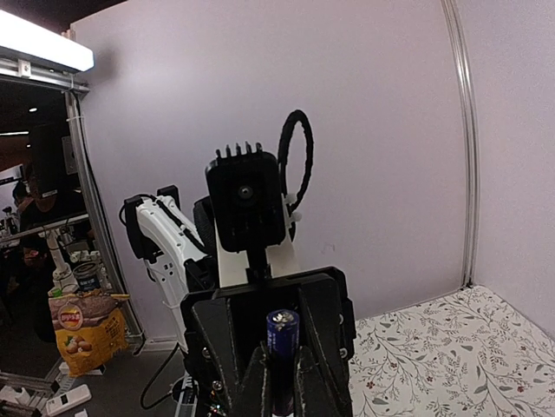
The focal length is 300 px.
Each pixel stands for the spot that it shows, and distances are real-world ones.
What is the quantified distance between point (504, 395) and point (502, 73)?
0.714 meters

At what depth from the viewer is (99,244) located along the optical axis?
26.24 inches

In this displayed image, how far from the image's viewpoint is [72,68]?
47.5cm

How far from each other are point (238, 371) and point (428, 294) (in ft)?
2.924

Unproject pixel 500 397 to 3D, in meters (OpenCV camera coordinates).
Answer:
(0.425, 0.364, 0.372)

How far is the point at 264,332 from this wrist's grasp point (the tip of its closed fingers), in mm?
67

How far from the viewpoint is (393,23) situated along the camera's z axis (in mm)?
629

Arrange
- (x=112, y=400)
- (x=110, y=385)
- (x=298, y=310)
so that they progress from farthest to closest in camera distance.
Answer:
1. (x=110, y=385)
2. (x=112, y=400)
3. (x=298, y=310)

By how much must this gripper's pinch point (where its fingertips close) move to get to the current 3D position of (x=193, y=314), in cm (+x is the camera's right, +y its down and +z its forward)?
(-4.4, 0.2, 4.6)

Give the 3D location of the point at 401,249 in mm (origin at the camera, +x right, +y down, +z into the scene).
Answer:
(344, 120, 773)

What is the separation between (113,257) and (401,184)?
2.559ft

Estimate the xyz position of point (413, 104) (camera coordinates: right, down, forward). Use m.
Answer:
(0.349, -0.264, 0.684)

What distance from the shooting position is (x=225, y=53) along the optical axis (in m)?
0.620

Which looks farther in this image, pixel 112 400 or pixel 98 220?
pixel 98 220

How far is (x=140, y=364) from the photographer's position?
0.659 m

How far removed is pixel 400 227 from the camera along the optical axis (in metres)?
0.757

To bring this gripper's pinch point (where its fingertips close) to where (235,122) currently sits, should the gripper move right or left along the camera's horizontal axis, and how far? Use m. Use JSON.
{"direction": "left", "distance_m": 0.101}

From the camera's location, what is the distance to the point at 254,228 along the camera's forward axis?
15.5 centimetres

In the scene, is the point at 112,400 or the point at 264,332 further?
the point at 112,400

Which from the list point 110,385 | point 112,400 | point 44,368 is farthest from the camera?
point 44,368

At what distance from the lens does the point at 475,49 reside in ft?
1.951

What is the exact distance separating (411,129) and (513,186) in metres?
0.310

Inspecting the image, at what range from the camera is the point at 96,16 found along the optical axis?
0.557 metres

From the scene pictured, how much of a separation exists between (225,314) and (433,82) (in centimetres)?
79.3

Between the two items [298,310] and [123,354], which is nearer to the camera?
[298,310]

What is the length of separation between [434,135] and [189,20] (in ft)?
2.263

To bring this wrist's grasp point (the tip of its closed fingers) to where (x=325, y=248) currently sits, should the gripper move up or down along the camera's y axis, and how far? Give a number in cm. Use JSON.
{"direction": "down", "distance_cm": 5.6}
